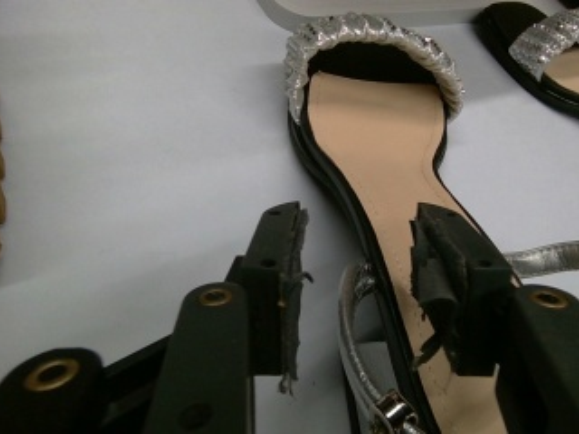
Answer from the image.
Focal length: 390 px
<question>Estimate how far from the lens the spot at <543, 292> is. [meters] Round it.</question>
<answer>Approx. 0.07 m.</answer>
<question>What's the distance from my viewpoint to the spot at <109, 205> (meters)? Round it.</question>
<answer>Approx. 0.16 m.</answer>
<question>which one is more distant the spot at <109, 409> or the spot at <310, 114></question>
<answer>The spot at <310, 114>.</answer>
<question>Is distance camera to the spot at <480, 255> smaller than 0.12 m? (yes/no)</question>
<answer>Yes.</answer>
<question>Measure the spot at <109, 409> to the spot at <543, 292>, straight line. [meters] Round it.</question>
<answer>Approx. 0.08 m.</answer>
